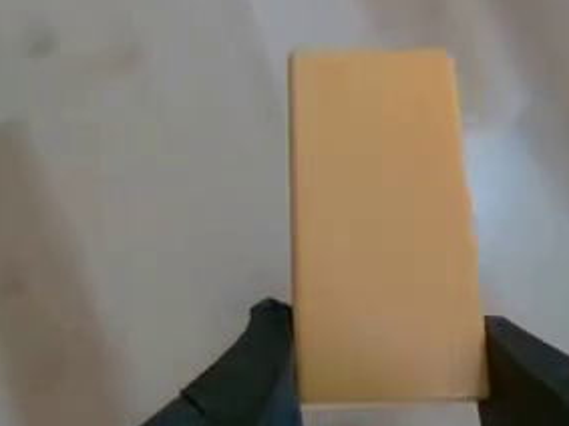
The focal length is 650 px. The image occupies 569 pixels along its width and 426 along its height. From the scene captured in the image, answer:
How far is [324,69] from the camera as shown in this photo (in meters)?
0.113

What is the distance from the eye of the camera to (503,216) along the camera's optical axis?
0.776 ft

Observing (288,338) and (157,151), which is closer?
(288,338)

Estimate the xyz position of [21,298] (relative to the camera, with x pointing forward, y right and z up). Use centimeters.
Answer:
(24.4, -9.5, -3.1)

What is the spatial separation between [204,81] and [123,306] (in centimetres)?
8.9

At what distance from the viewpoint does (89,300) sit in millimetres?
242

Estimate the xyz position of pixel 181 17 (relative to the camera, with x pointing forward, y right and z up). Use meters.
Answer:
(0.259, -0.039, 0.076)

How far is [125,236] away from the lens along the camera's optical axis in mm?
245

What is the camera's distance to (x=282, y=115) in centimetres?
24.9

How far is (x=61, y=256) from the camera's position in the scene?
246 millimetres

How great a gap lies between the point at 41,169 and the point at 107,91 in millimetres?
39

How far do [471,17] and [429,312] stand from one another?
0.604 feet

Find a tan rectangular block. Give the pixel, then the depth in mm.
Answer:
(376, 228), 104 mm

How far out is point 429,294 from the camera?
3.90 inches

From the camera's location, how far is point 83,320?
24.1 cm

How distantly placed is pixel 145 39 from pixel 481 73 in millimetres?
129

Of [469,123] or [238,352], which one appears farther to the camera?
[469,123]

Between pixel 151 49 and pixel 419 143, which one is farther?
pixel 151 49
